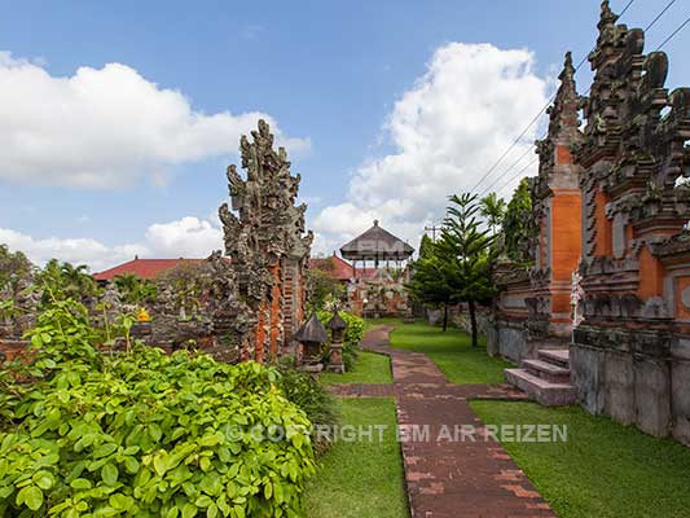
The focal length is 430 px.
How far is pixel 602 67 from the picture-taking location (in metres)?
7.21

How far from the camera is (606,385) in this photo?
6.13 metres

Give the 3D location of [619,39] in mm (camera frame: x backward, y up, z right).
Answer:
(-6925, 3691, 4620)

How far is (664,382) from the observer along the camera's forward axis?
508 centimetres

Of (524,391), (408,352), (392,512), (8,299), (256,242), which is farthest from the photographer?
(408,352)

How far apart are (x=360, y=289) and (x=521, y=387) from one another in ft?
97.4

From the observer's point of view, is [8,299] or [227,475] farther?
[8,299]

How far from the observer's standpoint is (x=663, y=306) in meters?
5.18

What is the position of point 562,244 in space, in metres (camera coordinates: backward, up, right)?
(-10.32, 0.37, 5.40)

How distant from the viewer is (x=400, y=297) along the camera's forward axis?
40693 mm

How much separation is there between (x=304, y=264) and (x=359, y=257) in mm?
27806

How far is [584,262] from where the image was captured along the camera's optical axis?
7.24 metres

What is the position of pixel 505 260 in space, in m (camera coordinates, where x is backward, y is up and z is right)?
(-13.97, -0.07, 5.34)

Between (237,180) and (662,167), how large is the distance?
755 centimetres

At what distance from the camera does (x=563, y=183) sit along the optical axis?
10.4 m

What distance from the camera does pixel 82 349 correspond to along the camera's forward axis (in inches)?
103

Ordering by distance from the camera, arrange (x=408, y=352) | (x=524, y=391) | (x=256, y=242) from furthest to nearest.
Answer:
1. (x=408, y=352)
2. (x=256, y=242)
3. (x=524, y=391)

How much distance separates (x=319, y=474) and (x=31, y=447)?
10.8ft

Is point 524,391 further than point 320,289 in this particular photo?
No

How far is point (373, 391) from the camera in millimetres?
8575

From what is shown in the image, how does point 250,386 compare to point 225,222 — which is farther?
point 225,222

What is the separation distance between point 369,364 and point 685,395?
8469 millimetres

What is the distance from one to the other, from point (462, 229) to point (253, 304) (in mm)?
8918
